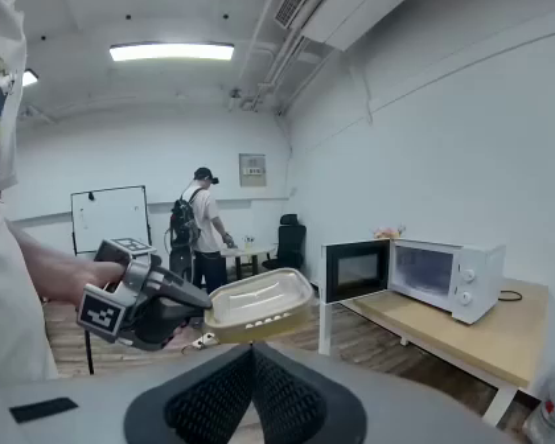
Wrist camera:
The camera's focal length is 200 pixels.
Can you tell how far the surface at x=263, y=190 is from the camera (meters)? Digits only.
3.33

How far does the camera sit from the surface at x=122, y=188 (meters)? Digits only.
2.35

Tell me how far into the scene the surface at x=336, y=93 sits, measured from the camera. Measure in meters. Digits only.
2.24

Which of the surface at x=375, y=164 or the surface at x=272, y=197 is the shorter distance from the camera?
surface at x=375, y=164

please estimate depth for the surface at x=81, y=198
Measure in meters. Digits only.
2.09

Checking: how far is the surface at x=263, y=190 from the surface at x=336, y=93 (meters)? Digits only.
1.80

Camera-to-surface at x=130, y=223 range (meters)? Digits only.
2.39

